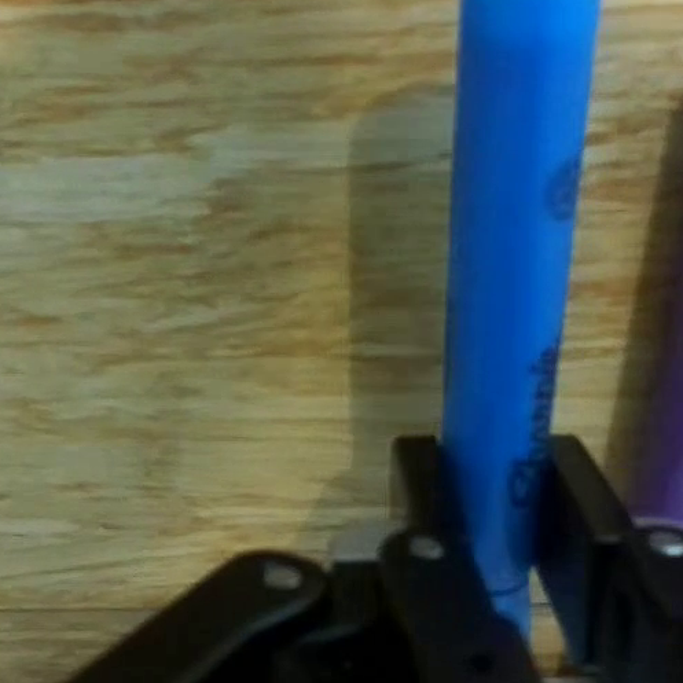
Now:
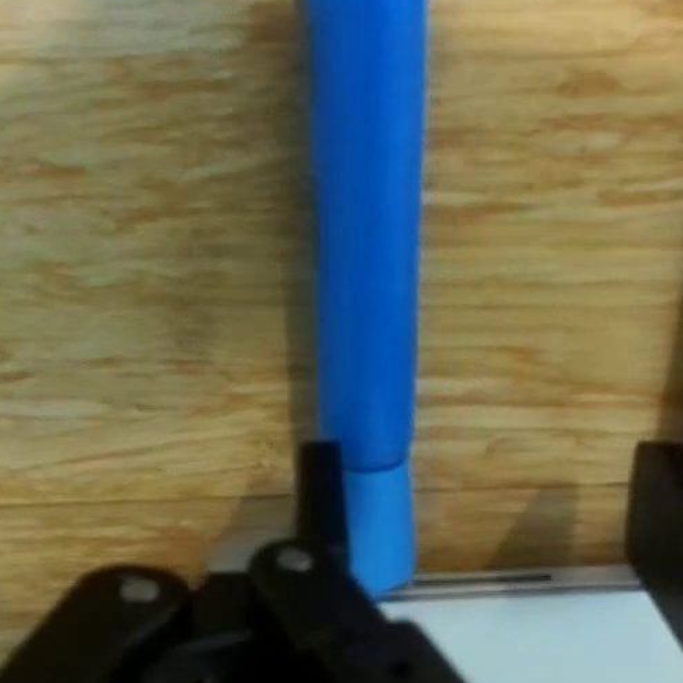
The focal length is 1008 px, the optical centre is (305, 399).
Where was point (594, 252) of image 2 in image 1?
hidden
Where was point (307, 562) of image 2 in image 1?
on the gripper
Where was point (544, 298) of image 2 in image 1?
hidden
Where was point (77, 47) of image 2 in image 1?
[55, 213]
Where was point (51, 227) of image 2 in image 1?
[28, 367]
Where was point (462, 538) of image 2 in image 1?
hidden
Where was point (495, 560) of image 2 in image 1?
hidden
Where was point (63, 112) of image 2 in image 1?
[41, 268]
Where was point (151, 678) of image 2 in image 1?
on the gripper
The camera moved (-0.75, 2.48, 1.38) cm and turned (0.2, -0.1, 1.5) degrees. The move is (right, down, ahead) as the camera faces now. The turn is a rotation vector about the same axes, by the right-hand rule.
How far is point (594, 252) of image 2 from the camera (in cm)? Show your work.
In image 1: hidden, so can't triangulate
Depth by eye: about 17.3 cm
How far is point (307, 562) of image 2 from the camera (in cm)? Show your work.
In image 1: it moves with the camera, so can't triangulate
Depth by eye: about 12.5 cm
